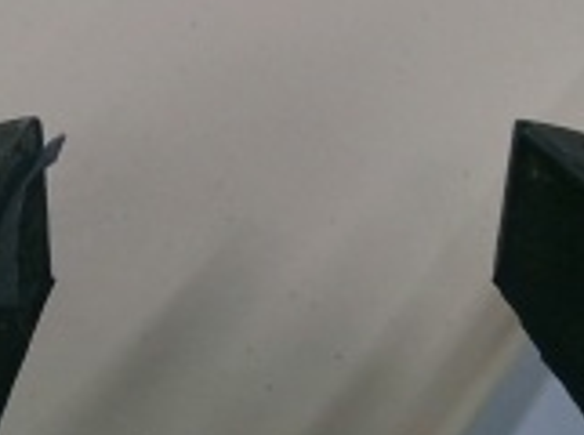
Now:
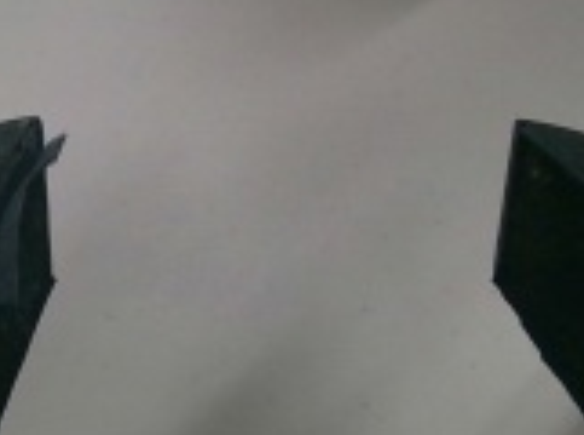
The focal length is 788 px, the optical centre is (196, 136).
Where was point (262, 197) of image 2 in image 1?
hidden
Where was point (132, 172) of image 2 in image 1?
out of view
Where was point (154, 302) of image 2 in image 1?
out of view
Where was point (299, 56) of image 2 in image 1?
[73, 37]
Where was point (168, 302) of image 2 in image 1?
out of view
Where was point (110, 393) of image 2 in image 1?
out of view
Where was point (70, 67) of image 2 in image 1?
out of view
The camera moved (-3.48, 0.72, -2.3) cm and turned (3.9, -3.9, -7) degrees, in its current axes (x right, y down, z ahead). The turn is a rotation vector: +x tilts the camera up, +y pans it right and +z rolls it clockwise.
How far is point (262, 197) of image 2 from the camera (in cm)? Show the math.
In image 1: hidden, so can't triangulate
Estimated depth ≈ 15.9 cm
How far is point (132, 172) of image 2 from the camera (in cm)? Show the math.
In image 1: out of view, so can't triangulate
Estimated depth ≈ 16.3 cm
